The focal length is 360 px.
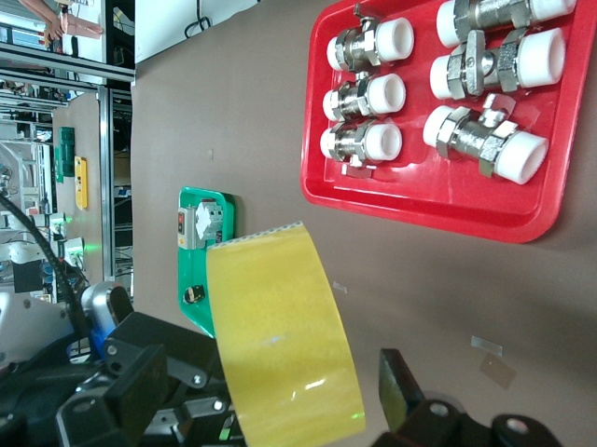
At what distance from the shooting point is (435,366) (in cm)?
41.1

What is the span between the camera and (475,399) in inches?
14.82

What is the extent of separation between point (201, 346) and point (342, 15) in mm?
431

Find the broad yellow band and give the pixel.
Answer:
(284, 335)

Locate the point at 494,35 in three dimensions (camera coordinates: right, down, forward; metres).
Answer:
(0.179, -0.175, 0.331)

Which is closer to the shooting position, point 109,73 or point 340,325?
point 340,325

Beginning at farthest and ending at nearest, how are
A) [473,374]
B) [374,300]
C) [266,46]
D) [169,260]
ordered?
[169,260]
[266,46]
[374,300]
[473,374]

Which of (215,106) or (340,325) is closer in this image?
(340,325)

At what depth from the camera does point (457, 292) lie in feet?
1.266

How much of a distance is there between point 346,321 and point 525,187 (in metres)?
0.295

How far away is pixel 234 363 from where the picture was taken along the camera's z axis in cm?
15.7

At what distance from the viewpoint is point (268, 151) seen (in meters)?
0.655

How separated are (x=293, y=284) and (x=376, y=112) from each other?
1.005 feet

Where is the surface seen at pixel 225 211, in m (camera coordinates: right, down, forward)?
(-0.155, -0.027, 0.743)

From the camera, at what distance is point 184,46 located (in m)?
0.929

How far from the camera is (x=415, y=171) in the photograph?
41.4 centimetres

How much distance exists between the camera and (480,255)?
365 mm

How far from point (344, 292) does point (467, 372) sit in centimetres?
18.9
